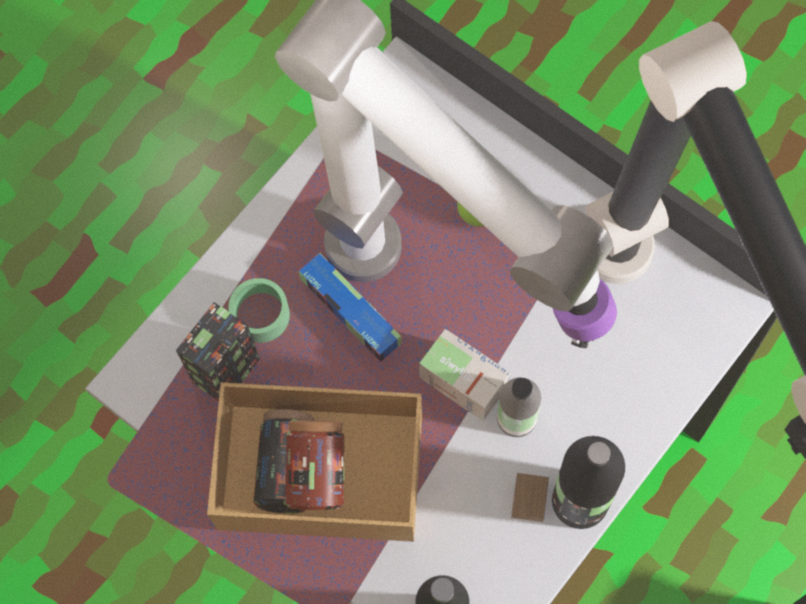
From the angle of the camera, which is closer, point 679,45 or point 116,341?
point 679,45

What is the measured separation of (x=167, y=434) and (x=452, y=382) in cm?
45.5

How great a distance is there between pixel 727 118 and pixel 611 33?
186.9cm

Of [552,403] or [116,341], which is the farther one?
[116,341]

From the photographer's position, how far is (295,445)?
2.369 m

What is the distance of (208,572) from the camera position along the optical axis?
3373mm

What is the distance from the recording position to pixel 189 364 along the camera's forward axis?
2440mm

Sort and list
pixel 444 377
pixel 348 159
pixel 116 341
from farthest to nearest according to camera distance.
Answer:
pixel 116 341 → pixel 444 377 → pixel 348 159

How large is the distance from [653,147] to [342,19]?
1.487 ft

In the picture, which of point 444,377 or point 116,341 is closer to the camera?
point 444,377

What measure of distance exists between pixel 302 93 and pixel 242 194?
278 millimetres

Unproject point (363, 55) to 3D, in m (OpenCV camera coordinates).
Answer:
(-0.047, -0.298, 1.980)

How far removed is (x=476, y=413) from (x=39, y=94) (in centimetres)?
166.3

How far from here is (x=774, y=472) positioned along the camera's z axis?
341.5cm

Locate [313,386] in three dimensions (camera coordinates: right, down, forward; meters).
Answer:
(-0.140, 0.132, 2.569)

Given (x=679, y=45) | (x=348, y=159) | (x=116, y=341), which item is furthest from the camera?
(x=116, y=341)

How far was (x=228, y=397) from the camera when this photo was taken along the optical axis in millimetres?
2501

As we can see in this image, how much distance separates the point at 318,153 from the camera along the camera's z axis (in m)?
2.698

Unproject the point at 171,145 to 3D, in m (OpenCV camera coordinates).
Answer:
(-0.521, -0.353, 3.686)

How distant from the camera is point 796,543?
3367mm

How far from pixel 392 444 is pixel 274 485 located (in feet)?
0.686

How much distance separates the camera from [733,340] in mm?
2579

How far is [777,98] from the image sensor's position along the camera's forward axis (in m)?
3.692
